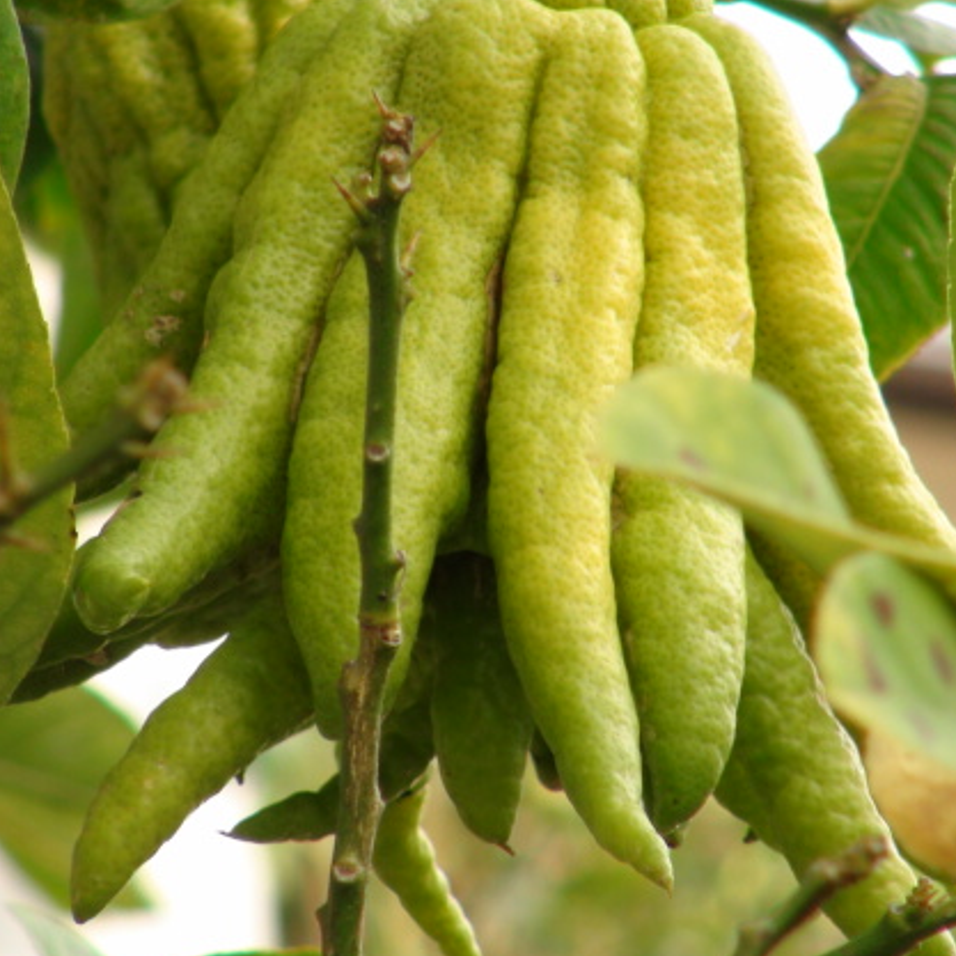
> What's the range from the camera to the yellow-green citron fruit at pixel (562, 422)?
about 40.3 cm
